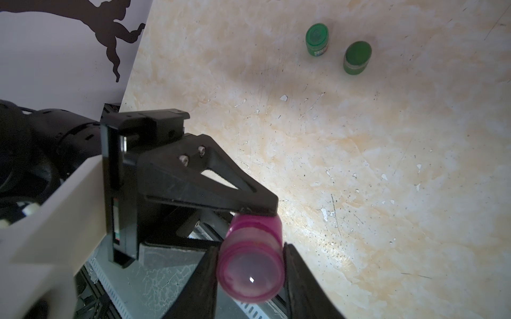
In the wrist camera image, the vertical offset of the lid at (359,51) from the gripper's pointing line is 95 mm up.
Relative to the gripper, the green jar at (316,37) is on the right.
In the pointing direction, the distance still to close between the jaws and the lid at (359,51) is 220 mm.
Compared with the fingertips, the lid at (359,51) sits off to the side by 151 mm right.
For the fingertips to be even with the green jar at (316,37), the arm must advance 258 mm.
